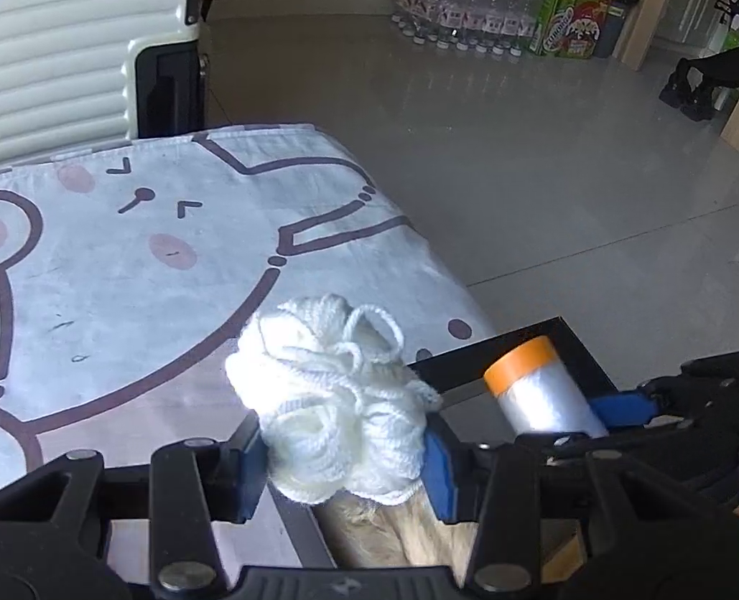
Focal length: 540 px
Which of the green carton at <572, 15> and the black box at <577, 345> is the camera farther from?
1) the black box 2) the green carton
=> 2) the green carton
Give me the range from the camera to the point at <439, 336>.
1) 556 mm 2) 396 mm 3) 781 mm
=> 2) 396 mm
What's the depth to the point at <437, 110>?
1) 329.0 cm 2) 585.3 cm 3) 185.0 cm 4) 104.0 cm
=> 4) 104.0 cm
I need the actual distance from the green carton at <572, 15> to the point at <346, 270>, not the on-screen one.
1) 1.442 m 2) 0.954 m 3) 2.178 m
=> 1) 1.442 m
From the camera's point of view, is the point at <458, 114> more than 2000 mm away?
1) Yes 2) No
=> 2) No
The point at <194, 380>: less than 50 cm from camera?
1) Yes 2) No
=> 1) Yes
